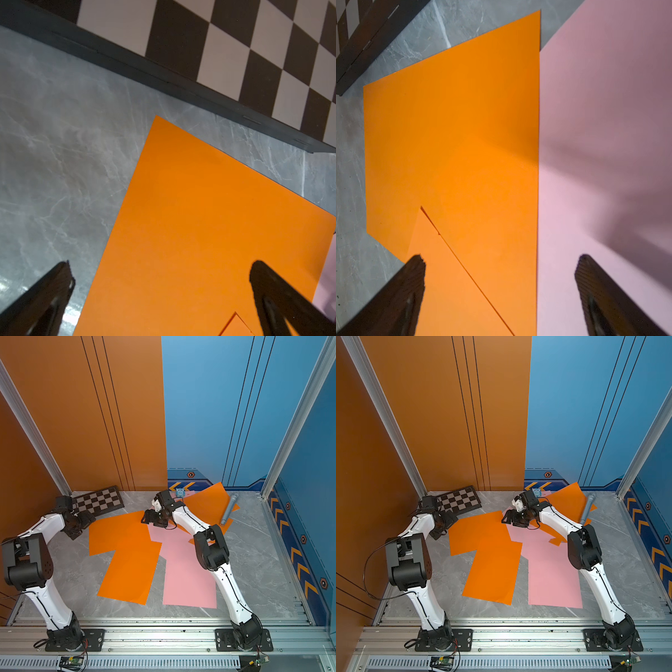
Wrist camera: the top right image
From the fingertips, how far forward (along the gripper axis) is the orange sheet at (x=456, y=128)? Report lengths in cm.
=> 10.6 centimeters
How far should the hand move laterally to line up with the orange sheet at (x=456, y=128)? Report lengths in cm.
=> left: 4.1 centimeters
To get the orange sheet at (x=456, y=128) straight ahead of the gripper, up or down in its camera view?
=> up
